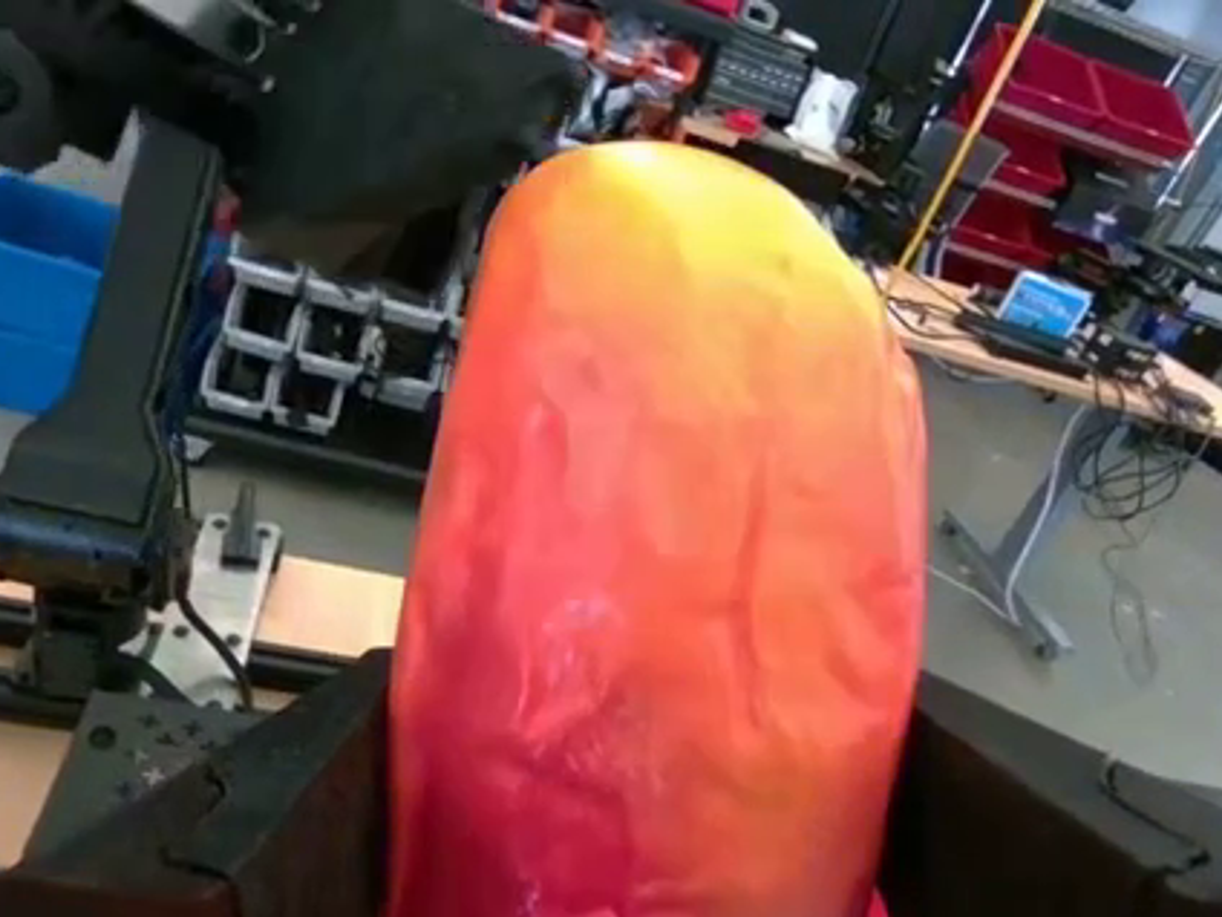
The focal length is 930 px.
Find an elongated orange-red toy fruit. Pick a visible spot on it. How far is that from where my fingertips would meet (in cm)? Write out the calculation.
Where the fingertips would meet: pixel (615, 682), depth ≈ 10.9 cm
Elongated orange-red toy fruit: pixel (664, 632), depth ≈ 8.3 cm
Forward = object depth - fingertip depth = 8.3 - 10.9 = -2.6 cm
Right of the fingertips ≈ 0.2 cm
Down from the fingertips ≈ -0.9 cm
Distance = √(forward² + right² + down²) = √((-2.6)² + 0.2² + (-0.9)²) = 2.8 cm
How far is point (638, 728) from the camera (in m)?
0.082
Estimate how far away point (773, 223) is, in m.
0.092
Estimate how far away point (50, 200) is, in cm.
226.4
